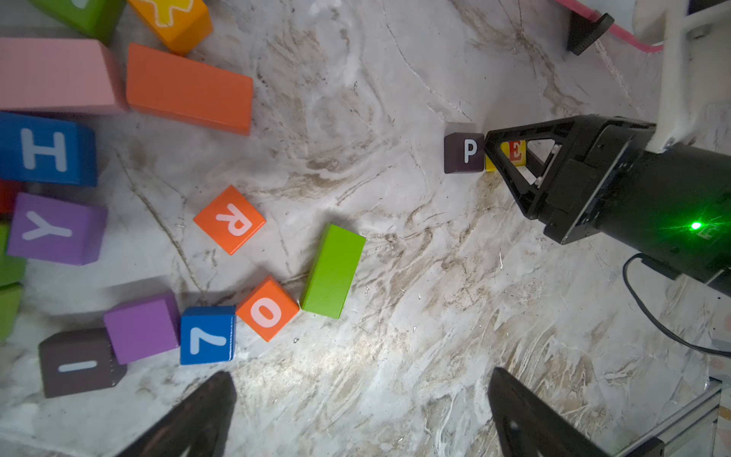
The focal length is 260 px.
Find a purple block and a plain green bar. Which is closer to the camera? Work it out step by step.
Purple block: pixel (143, 322), depth ≈ 14.6 cm
Plain green bar: pixel (341, 245), depth ≈ 18.2 cm
Depths: 14.6 < 18.2
Closer: purple block
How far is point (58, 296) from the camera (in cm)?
14.4
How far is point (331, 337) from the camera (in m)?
0.203
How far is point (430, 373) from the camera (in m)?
0.240
